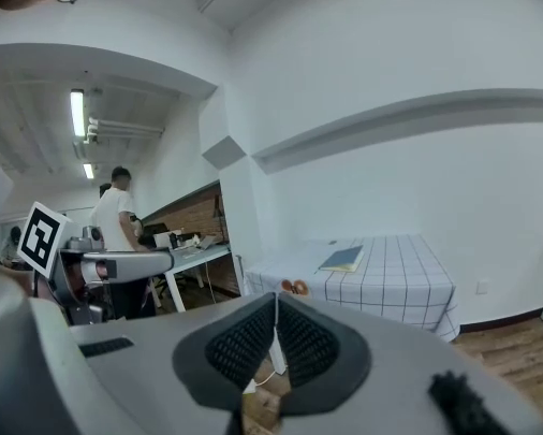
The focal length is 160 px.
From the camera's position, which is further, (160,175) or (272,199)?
(160,175)

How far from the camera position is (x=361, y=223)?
3.087 ft

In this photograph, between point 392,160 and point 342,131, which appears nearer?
point 392,160

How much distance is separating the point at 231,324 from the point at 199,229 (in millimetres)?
2290

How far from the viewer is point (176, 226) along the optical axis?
8.626ft

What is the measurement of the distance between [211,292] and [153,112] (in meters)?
3.205

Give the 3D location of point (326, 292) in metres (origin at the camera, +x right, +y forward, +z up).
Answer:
(0.186, 0.509, -0.258)

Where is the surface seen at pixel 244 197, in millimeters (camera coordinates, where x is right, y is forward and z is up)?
(-215, 1256, 159)

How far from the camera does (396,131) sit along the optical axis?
0.723m

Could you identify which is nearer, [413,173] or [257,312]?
[257,312]

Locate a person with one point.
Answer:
(116,227)

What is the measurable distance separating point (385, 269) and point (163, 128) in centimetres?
357.9

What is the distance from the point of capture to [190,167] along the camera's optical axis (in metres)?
1.873

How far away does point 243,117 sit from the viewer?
46.35 inches

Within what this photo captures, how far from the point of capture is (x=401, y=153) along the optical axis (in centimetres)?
73.0

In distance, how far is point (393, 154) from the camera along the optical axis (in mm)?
761

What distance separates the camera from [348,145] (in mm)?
911

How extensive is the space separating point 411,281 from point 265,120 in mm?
1235
